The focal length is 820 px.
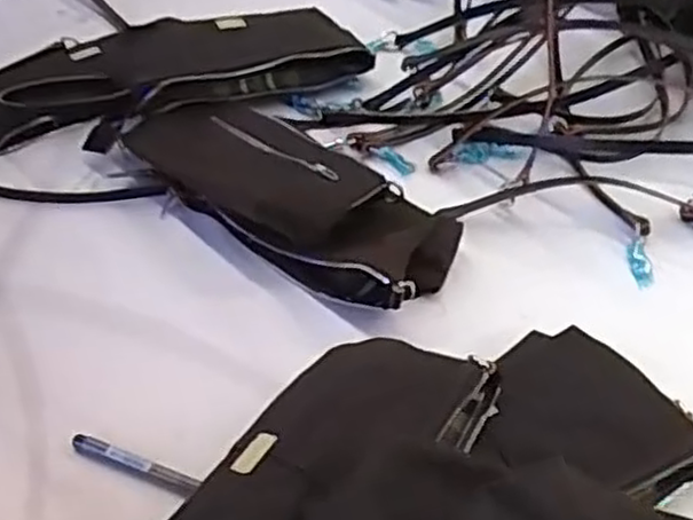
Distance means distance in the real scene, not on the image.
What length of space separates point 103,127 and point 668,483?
0.53 m

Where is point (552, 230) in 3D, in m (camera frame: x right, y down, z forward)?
(0.173, -0.024, 0.686)

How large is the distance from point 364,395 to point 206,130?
329mm

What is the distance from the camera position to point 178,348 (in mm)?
589

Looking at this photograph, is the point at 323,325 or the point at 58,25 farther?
the point at 58,25

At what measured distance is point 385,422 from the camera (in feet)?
1.44

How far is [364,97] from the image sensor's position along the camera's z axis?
0.80m

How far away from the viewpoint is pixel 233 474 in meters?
0.44

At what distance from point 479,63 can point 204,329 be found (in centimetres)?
36.6

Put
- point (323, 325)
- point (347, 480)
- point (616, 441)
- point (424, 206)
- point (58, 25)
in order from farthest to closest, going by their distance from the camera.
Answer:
point (58, 25) → point (424, 206) → point (323, 325) → point (616, 441) → point (347, 480)

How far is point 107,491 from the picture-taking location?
505 millimetres

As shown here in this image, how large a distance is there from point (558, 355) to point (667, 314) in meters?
0.14

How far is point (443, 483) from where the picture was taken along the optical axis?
404 millimetres

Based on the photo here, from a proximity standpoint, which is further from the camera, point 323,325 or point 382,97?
point 382,97

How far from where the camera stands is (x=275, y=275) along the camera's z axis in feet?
2.07

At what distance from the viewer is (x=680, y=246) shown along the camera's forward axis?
2.195 feet

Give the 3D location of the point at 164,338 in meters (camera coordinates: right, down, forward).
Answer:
(-0.131, 0.057, 0.597)

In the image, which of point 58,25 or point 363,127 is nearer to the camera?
point 363,127

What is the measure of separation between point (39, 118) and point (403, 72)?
329 mm

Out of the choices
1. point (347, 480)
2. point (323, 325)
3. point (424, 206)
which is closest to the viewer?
point (347, 480)

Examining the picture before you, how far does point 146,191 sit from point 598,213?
381 mm

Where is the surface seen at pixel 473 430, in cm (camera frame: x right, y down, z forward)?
(7.5, 10.0, 48.2)

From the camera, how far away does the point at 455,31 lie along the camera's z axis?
0.80 meters
